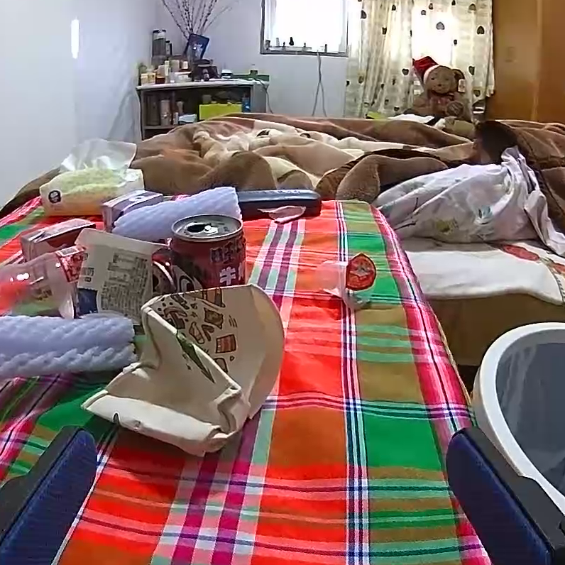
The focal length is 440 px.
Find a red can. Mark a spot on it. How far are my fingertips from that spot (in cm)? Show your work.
Where the fingertips would meet: pixel (269, 432), depth ≈ 12.9 cm
Red can: pixel (208, 247), depth ≈ 27.5 cm
Ahead = object depth − fingertip depth = 27.5 − 12.9 = 14.6 cm
Right of the fingertips ≈ -3.8 cm
Down from the fingertips ≈ -7.7 cm
Total distance = √(ahead² + right² + down²) = √(14.6² + (-3.8)² + (-7.7)²) = 16.9 cm
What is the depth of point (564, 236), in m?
0.846
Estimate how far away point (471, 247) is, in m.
0.800
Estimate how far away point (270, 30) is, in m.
2.476
